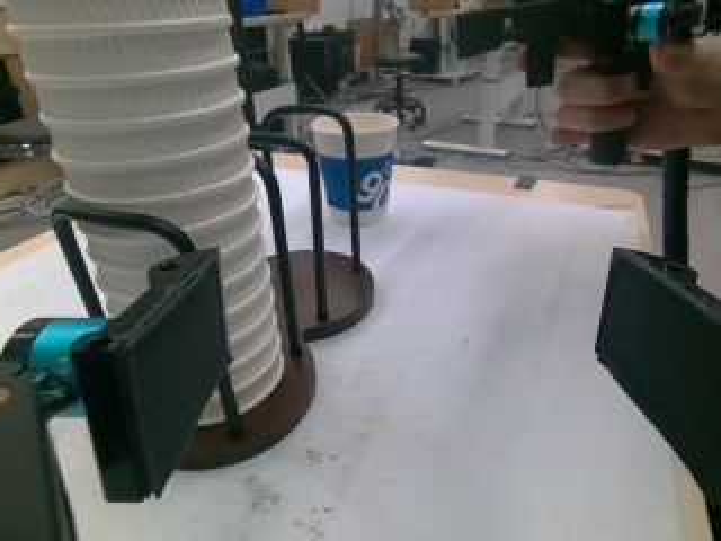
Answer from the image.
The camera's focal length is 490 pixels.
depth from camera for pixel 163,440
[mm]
71

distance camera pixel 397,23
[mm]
3608

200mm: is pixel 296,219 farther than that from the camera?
Yes

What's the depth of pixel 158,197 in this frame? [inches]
7.3

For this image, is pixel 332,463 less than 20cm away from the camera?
No

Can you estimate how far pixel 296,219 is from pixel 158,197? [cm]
30.5

